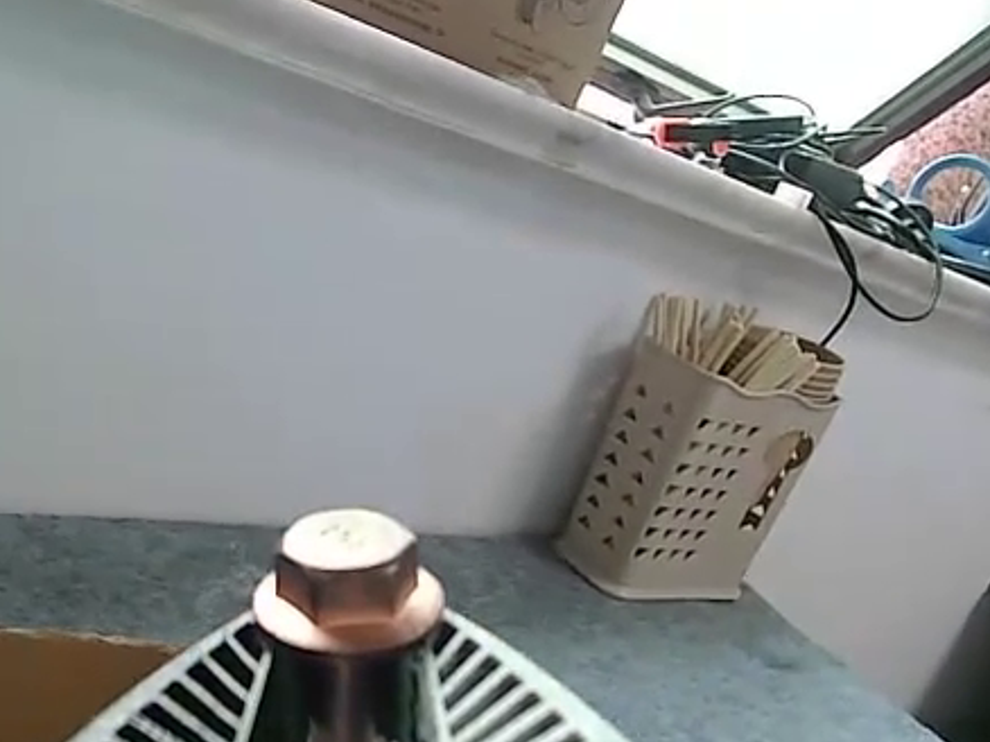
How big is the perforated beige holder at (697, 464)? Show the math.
Real size: about 15.8 cm
Edge pixels: (647, 596), (734, 382)
Size in the image = sqrt((734 - 647)^2 + (596 - 382)^2) = 231 px
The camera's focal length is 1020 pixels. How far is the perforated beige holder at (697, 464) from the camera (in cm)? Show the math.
Depth = focal length * real size / size in the image = 1020 * 15.8 / 231 = 69.8 cm
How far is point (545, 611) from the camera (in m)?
0.620
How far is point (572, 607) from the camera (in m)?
0.637
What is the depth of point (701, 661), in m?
0.633
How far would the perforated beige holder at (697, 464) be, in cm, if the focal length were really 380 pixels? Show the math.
Depth = focal length * real size / size in the image = 380 * 15.8 / 231 = 26.0 cm
